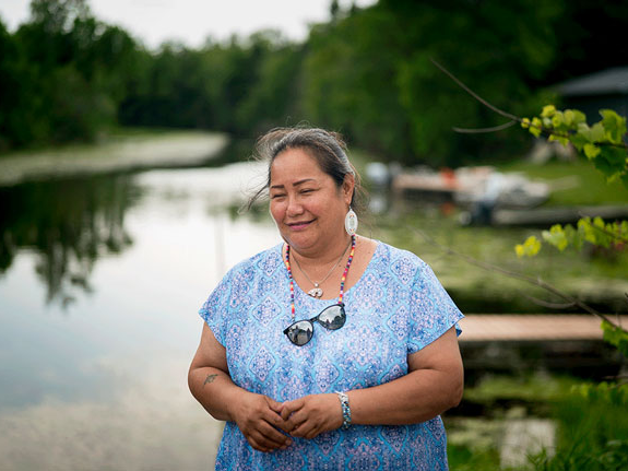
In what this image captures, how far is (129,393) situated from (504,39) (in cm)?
2180

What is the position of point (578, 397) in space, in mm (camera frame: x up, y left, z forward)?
(-1163, -1901, 4954)

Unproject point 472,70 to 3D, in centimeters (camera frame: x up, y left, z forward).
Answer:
(565, -542, 2361)

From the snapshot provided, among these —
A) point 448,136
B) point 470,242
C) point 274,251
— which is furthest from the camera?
point 448,136

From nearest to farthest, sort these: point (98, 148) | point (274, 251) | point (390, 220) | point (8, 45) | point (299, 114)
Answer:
point (274, 251), point (390, 220), point (8, 45), point (98, 148), point (299, 114)

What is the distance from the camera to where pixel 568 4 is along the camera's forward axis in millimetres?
27335

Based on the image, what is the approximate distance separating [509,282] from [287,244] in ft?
26.6

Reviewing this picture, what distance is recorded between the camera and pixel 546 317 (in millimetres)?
6542

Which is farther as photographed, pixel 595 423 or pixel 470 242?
pixel 470 242

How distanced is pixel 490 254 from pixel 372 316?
34.2ft

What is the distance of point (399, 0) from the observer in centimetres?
2565

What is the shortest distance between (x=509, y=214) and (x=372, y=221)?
1438 centimetres

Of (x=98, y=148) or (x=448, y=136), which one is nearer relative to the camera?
(x=448, y=136)

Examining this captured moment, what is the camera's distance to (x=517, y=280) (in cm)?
993

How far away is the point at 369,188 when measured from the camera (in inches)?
921

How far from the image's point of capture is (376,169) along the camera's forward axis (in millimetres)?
24035

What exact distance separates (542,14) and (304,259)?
24.8 m

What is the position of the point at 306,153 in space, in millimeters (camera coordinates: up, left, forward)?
(240, 22, 2022)

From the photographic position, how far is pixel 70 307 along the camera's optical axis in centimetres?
853

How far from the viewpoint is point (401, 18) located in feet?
84.8

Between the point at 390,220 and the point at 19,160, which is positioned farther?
the point at 19,160

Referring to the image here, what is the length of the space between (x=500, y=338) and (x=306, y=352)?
4.27m

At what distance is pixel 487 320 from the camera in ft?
20.9
